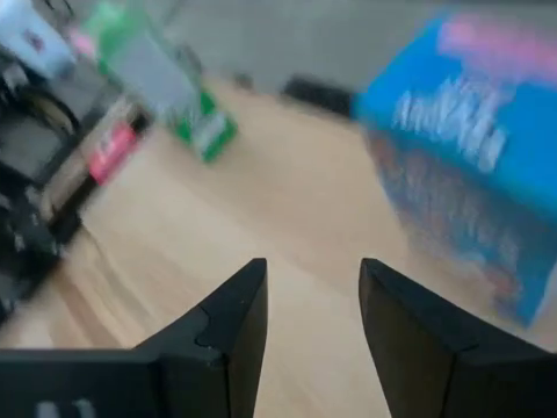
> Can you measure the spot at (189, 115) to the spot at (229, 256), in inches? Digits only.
4.4
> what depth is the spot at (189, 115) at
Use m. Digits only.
0.289
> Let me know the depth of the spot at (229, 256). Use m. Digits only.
0.271
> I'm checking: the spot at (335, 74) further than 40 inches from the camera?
Yes
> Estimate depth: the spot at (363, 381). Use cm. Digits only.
19.3
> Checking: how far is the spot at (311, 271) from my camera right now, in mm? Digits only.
236
